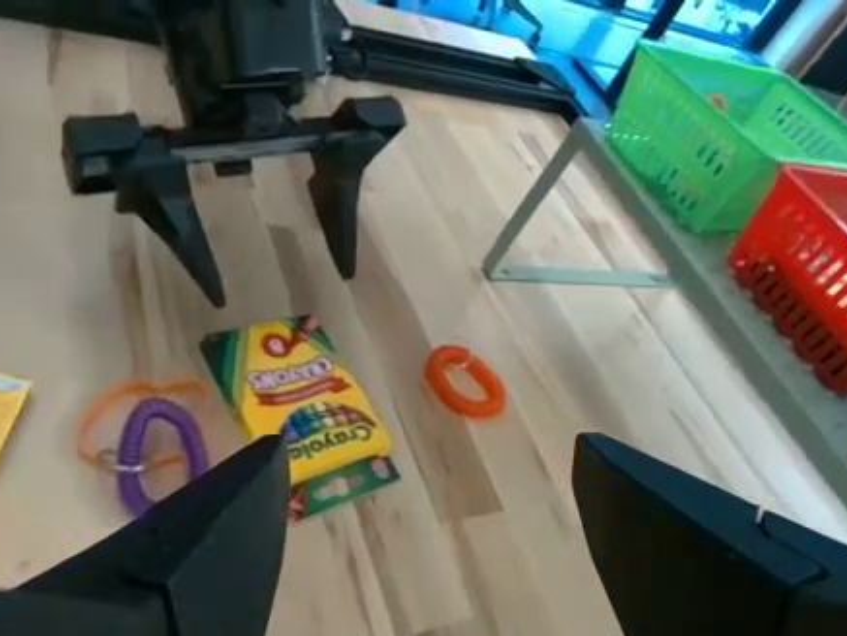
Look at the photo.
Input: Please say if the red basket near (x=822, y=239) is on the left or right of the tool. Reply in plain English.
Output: Right.
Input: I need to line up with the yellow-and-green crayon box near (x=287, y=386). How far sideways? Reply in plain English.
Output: Roughly 65 mm to the left for the yellow-and-green crayon box near (x=287, y=386).
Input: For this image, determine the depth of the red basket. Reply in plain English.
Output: 281 mm.
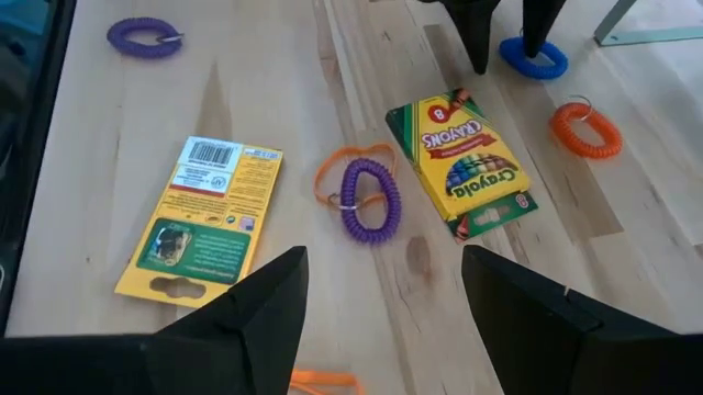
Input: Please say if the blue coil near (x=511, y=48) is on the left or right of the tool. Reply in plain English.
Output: Right.
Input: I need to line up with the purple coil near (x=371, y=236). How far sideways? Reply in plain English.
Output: Roughly 3 mm to the left for the purple coil near (x=371, y=236).
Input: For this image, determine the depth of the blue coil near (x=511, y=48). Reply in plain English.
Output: 320 mm.
